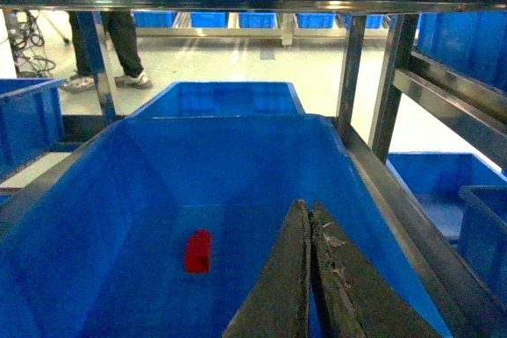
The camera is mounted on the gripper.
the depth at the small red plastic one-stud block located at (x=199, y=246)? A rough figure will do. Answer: 48 centimetres
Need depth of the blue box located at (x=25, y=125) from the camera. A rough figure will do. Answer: 85 centimetres
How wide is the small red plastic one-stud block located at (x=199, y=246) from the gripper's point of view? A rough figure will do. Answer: 3 centimetres
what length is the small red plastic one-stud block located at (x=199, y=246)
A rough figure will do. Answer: 6 centimetres
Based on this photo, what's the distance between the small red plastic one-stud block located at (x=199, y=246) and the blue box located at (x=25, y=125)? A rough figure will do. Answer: 64 centimetres
